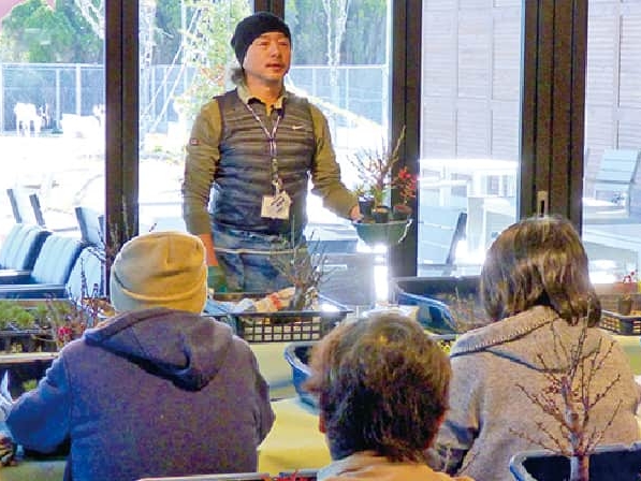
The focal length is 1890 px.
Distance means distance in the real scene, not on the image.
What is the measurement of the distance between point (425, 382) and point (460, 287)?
3.85 m

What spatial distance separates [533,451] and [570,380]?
0.15 m

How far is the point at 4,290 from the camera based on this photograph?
7476mm

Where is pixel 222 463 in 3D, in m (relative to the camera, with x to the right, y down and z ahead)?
(-0.20, 0.46, 3.86)

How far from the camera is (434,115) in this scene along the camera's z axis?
8.33 metres

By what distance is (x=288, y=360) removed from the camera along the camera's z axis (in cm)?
497

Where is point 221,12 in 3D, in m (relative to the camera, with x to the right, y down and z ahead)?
(-0.41, -0.94, 7.78)

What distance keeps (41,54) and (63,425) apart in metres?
3.86

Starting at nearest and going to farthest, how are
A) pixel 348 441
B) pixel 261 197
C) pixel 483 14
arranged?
1. pixel 348 441
2. pixel 261 197
3. pixel 483 14

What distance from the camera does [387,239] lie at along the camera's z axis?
639 cm

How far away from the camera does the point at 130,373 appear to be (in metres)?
3.76

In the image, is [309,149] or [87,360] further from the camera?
[309,149]

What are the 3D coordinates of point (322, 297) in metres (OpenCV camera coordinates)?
(0.01, 0.18, 6.02)

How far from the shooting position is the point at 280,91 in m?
6.77

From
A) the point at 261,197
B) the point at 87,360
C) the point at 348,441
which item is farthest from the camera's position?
the point at 261,197

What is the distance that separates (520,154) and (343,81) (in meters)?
0.98

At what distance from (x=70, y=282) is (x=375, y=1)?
71.1 inches

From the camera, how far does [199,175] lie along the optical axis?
6.57 meters

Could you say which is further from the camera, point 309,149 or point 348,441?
point 309,149

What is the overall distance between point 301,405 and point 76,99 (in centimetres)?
289

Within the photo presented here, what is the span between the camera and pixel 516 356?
3927 mm

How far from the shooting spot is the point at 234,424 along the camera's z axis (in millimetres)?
3872
